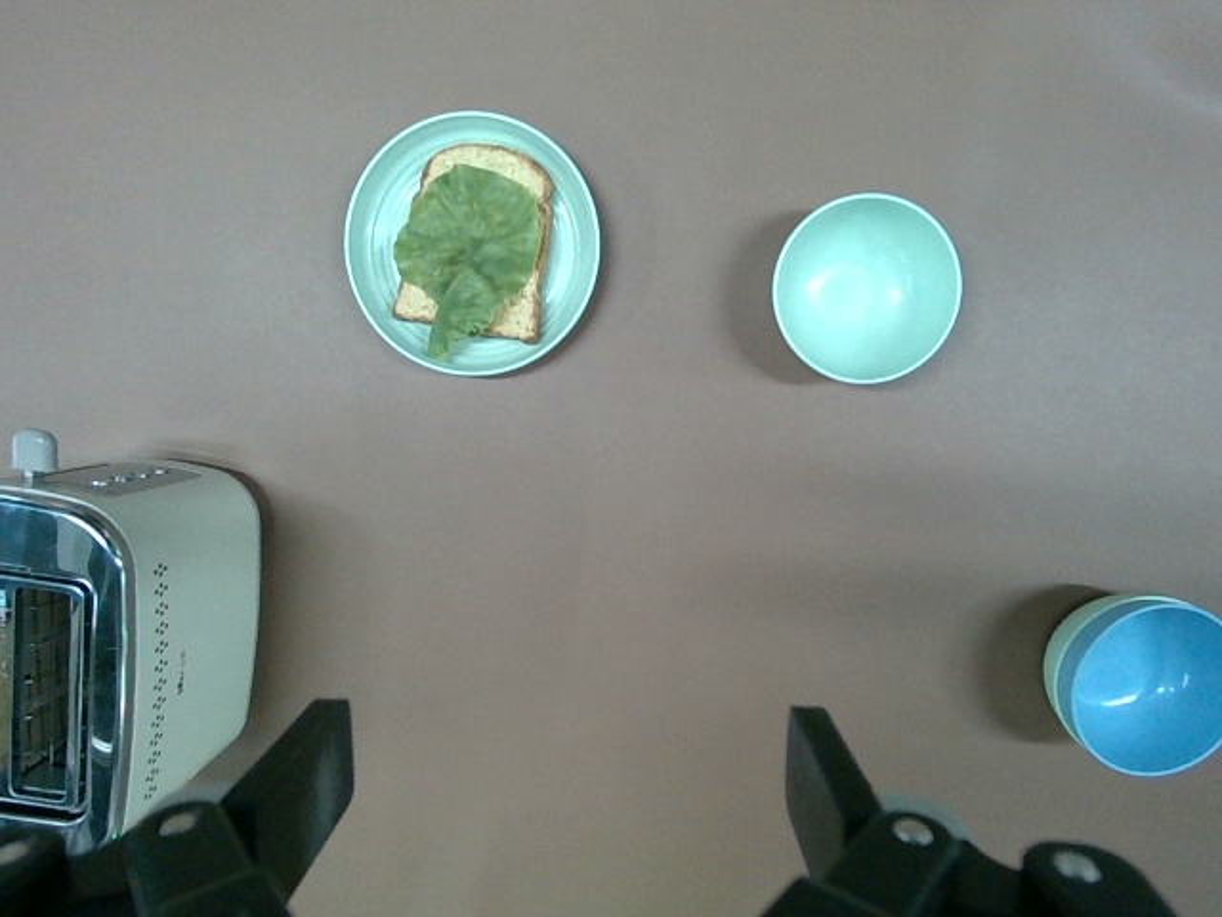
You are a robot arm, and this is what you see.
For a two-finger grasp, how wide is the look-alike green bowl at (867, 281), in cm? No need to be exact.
About 13 centimetres.
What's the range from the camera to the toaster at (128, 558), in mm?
455 millimetres from the camera.
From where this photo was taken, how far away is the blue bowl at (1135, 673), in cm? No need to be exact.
About 59 centimetres from the camera.
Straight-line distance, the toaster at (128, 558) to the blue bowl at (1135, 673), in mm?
~740 millimetres
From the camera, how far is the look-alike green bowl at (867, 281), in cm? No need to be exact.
Depth: 57 centimetres.
